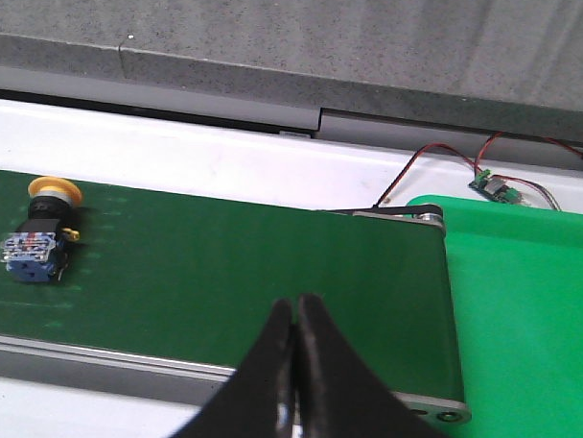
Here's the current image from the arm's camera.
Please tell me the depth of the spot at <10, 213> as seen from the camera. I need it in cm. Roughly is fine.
38 centimetres.
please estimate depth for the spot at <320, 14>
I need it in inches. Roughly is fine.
24 inches.
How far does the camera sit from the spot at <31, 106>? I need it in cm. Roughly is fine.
57 centimetres.
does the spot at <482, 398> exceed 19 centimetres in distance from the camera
Yes.
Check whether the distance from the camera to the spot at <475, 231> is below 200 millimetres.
No.
